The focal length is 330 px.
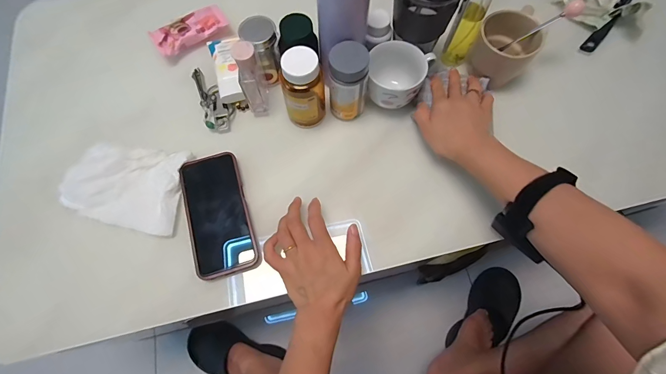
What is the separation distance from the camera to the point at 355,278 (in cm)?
38.9

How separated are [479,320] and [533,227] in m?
0.45

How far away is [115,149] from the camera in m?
0.45

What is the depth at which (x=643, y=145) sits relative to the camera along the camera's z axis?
0.52m

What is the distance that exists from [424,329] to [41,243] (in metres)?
0.78

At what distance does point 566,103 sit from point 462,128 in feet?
0.92

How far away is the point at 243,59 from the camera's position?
1.321ft

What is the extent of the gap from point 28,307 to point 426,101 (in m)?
0.61

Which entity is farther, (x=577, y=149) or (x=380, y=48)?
(x=577, y=149)

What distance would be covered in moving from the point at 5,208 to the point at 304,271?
0.43 meters

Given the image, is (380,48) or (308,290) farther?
(380,48)

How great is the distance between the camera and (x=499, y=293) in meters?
0.75

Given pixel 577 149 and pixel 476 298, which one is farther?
pixel 476 298

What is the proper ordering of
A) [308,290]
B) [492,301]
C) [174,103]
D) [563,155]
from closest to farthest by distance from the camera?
[308,290], [174,103], [563,155], [492,301]

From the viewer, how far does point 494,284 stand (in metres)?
0.77

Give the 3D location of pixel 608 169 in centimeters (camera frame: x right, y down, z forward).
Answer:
(45.2, -2.9, 53.5)

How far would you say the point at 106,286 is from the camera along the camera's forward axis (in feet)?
1.74

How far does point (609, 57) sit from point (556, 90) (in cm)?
8.7

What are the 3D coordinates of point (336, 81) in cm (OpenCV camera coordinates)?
(0.4, -13.5, 41.7)

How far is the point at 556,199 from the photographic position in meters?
0.32

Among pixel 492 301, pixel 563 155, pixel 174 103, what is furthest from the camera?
pixel 492 301

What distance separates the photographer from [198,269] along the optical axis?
0.41m

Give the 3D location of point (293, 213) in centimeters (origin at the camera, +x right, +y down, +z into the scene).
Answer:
(-5.0, 3.3, 40.6)
